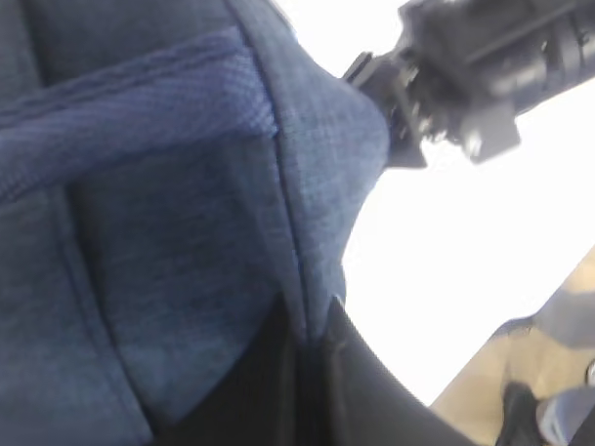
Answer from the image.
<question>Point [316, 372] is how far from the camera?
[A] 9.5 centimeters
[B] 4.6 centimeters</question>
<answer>A</answer>
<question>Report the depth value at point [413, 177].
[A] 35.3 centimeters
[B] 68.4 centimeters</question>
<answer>A</answer>
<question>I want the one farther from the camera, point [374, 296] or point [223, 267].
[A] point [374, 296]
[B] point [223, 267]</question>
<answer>A</answer>
